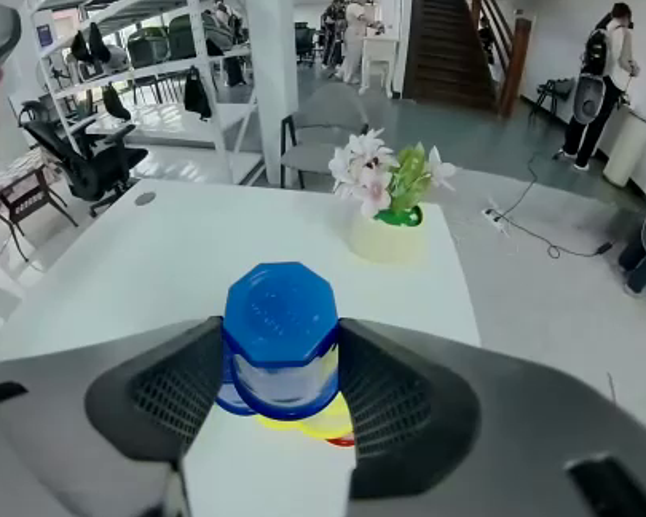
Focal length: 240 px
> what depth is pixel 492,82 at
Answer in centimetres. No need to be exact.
259 cm
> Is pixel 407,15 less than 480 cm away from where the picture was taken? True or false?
true
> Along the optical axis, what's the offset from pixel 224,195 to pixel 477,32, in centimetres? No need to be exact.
202 cm
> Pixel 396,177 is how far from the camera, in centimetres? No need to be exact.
36 cm
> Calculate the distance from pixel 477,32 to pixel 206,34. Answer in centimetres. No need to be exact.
427 cm
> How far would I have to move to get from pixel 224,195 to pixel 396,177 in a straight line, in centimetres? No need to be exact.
38 cm
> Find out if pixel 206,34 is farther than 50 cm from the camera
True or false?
true
